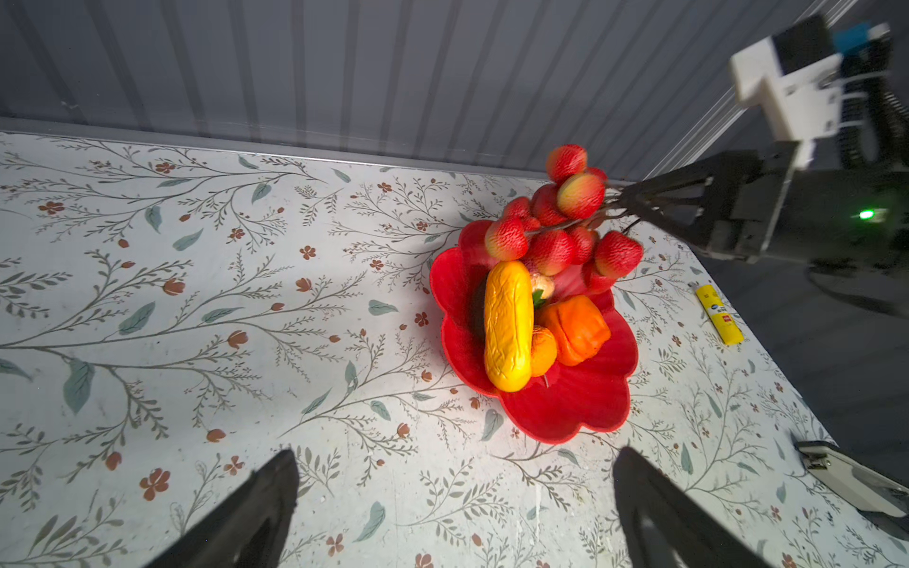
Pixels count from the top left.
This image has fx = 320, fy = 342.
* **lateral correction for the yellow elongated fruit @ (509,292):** right
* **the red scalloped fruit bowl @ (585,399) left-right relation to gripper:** right
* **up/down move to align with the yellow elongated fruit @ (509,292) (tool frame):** 5.3 centimetres down
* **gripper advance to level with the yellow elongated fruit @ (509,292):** 20.1 centimetres
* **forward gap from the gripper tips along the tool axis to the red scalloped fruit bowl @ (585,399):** 19.6 centimetres
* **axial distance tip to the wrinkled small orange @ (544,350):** 20.2 centimetres
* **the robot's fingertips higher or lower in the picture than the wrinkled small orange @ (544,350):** lower
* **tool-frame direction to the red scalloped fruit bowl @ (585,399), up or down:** down
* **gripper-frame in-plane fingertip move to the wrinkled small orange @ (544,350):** 9.5 centimetres right / 11.6 centimetres down
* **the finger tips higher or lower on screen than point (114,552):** higher
